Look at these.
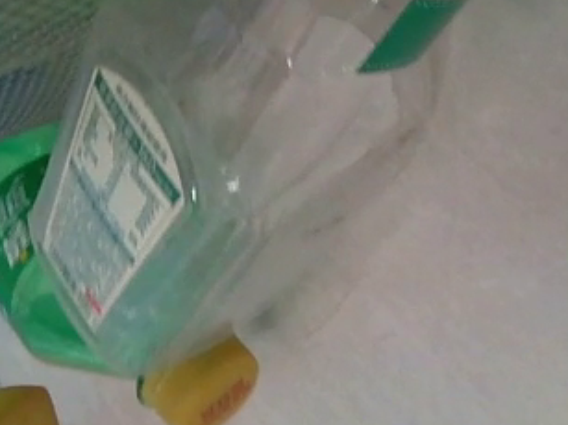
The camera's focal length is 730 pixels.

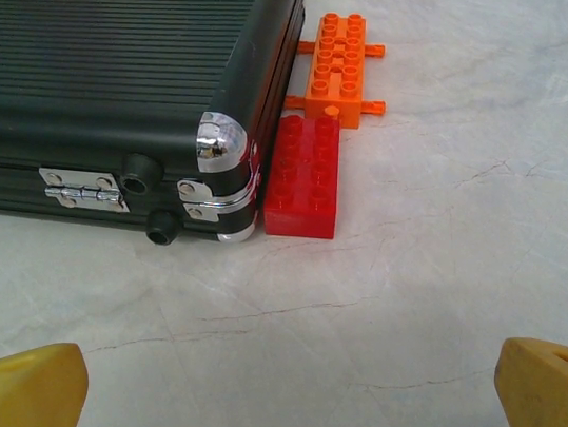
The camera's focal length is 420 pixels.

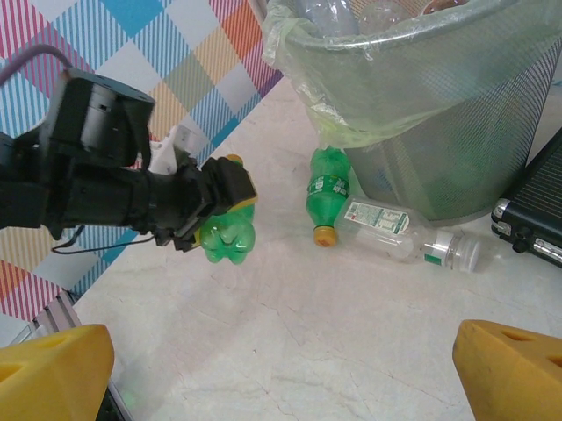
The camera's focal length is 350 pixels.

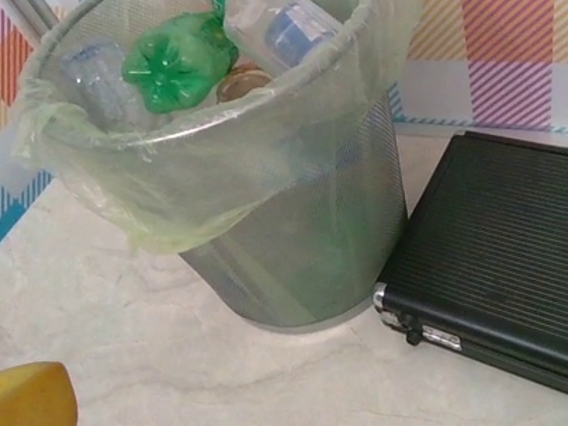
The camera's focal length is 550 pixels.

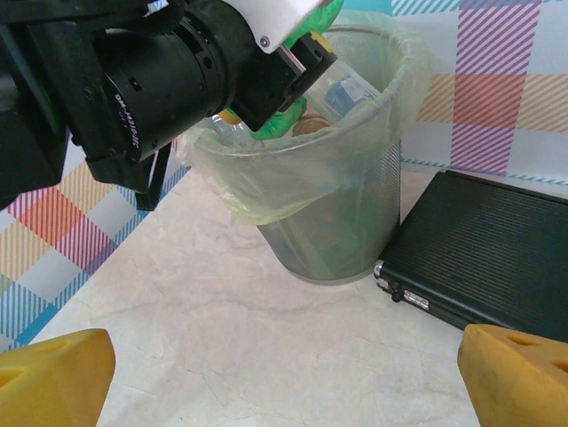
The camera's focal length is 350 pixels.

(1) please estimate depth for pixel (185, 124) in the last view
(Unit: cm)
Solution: It's roughly 17.6 centimetres from the lens.
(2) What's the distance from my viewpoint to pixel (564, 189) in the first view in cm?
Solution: Roughly 13.8 centimetres.
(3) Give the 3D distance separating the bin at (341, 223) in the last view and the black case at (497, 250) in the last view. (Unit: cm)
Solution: approx 19.2 centimetres
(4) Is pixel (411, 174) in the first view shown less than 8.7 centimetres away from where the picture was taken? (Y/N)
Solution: N
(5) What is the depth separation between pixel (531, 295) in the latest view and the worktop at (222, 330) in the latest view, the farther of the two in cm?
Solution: The worktop at (222, 330) in the latest view sits 16.4 centimetres further back.
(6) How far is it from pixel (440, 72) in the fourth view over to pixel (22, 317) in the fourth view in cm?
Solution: I'd say 55.6 centimetres.
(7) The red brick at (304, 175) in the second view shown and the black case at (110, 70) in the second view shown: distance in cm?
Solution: roughly 9.4 centimetres
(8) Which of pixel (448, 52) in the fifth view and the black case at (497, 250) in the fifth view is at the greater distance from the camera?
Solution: It's pixel (448, 52) in the fifth view.
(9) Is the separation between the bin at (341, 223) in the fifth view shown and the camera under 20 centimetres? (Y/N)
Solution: N
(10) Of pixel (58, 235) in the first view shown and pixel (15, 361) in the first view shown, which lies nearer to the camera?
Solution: Pixel (58, 235) in the first view shown, by the look of it.
